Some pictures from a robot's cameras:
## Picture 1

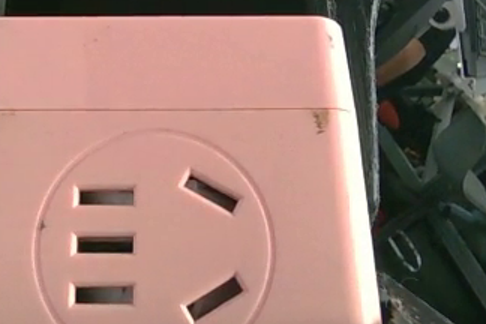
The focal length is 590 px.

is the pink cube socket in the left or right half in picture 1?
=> Left.
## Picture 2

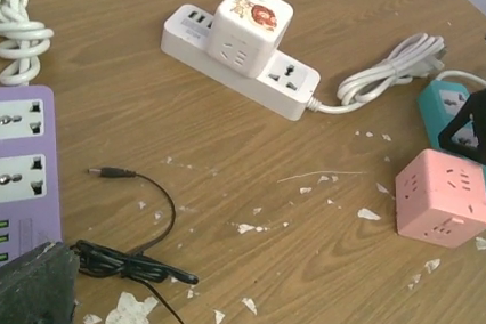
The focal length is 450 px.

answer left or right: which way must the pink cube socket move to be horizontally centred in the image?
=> Left.
